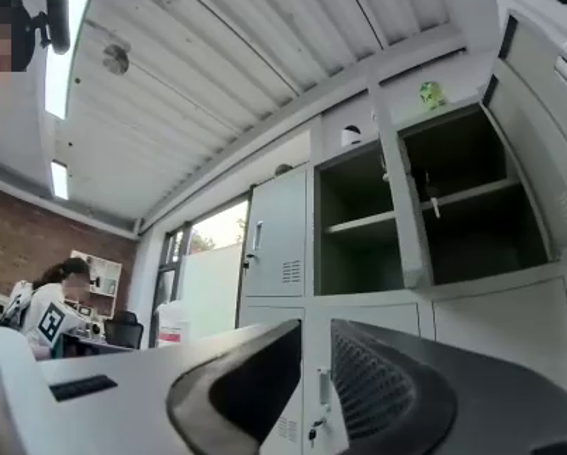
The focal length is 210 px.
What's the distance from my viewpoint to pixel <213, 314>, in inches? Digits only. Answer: 89.6
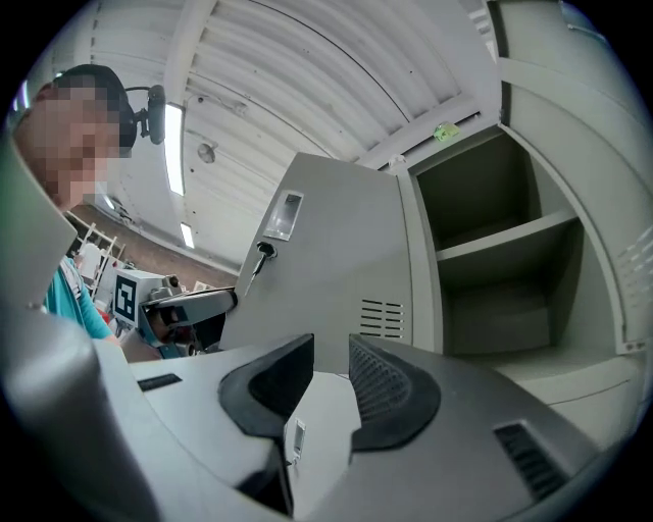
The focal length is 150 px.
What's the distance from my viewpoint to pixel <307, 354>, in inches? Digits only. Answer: 3.8
